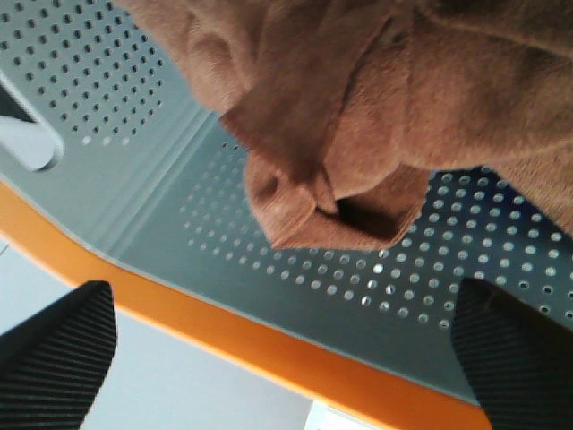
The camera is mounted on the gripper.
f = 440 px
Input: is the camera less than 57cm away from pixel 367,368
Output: Yes
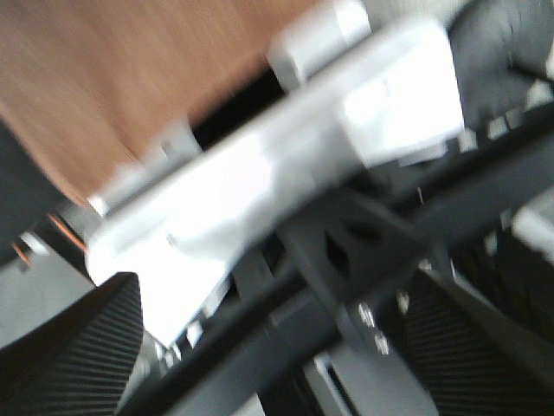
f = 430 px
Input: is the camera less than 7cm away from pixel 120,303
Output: No
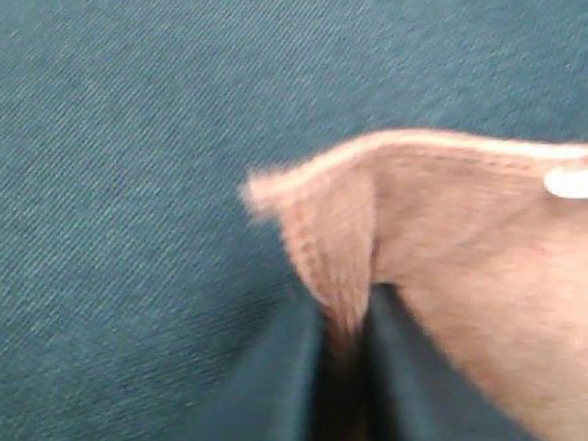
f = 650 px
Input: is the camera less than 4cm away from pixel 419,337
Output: No
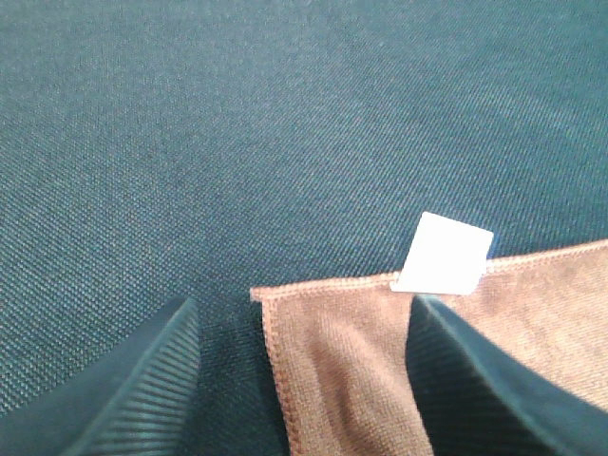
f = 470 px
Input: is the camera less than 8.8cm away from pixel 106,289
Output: No
